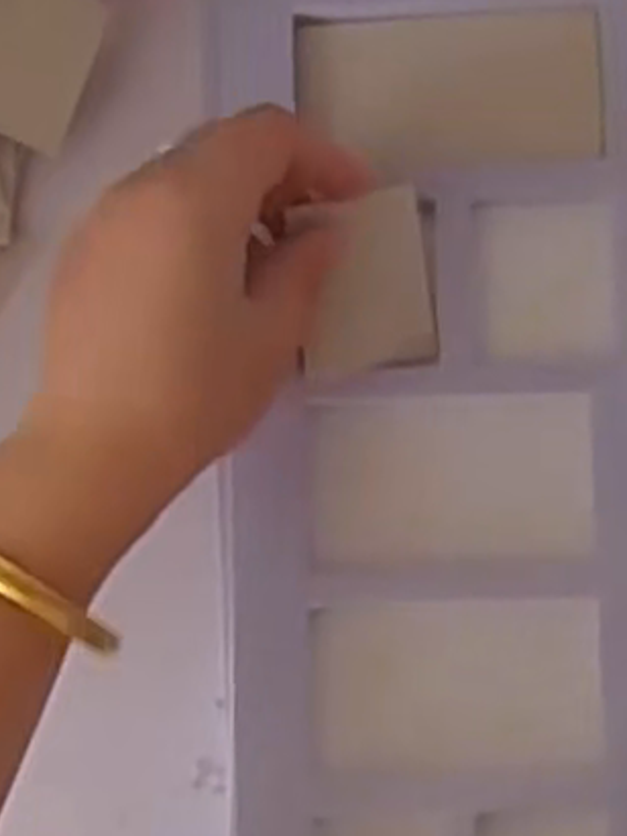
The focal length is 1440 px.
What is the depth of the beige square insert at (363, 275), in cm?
45.4
